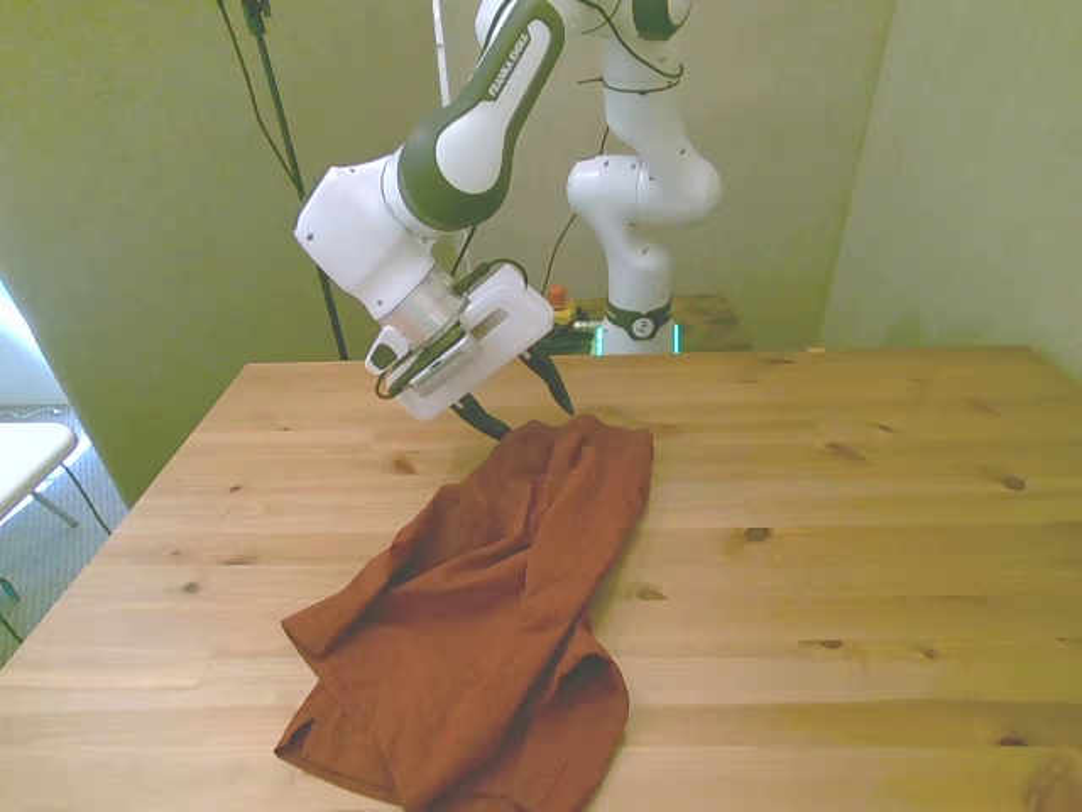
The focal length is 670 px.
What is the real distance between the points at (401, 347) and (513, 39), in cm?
30.9
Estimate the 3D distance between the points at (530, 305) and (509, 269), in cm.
4.0
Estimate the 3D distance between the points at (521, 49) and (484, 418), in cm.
37.4
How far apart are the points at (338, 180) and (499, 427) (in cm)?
31.3
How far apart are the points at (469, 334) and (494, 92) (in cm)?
22.9
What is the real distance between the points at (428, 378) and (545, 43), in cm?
35.1
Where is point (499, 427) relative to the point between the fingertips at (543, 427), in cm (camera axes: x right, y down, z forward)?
-5.1, 0.0, 0.3
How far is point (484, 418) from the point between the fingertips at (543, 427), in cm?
6.9
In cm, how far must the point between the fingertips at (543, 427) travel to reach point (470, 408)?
8.7
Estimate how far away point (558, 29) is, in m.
0.65
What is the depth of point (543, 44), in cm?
63.7
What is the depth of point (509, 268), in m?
0.66
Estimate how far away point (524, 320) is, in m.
0.68
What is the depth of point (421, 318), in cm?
65.7
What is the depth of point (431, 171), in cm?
56.9
